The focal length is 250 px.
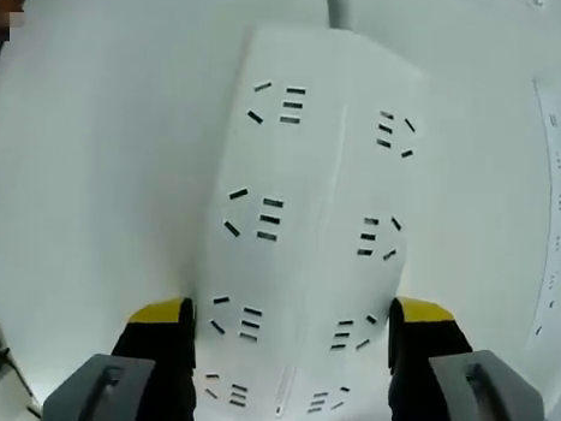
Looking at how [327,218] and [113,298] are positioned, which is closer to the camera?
[327,218]

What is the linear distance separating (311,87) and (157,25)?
113mm

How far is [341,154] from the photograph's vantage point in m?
0.111

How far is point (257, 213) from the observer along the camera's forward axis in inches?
4.44

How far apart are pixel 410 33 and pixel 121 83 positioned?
0.192m

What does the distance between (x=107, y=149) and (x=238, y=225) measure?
9.6 centimetres

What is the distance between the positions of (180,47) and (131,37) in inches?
1.71

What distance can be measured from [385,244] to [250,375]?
9.5cm

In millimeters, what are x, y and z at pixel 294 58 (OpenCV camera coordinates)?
(7, -76, 112)

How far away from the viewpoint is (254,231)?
0.112 metres

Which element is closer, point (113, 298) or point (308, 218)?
point (308, 218)

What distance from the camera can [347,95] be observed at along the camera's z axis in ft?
0.359

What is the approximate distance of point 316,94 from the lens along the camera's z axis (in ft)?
0.364

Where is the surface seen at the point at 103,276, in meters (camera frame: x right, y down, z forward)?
(-0.113, 0.044, 0.131)

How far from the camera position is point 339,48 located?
0.110 meters

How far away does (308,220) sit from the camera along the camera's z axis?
0.363 ft

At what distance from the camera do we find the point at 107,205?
127 millimetres

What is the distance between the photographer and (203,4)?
4.68 inches

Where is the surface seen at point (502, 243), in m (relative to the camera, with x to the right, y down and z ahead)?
(0.169, 0.030, 0.139)

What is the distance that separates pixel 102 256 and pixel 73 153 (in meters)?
0.070

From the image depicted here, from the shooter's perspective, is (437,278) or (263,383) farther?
(437,278)
